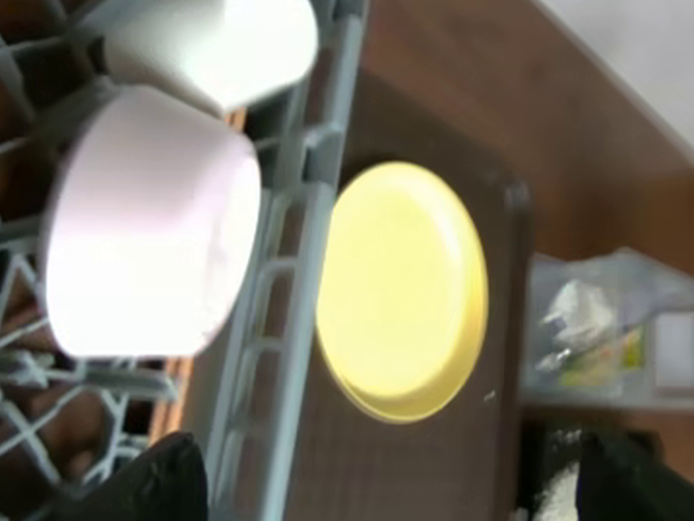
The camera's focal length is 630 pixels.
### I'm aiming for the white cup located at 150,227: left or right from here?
left

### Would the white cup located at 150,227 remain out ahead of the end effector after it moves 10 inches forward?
No

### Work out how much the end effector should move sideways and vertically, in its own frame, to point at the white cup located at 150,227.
3.3 inches left, then 0.9 inches down

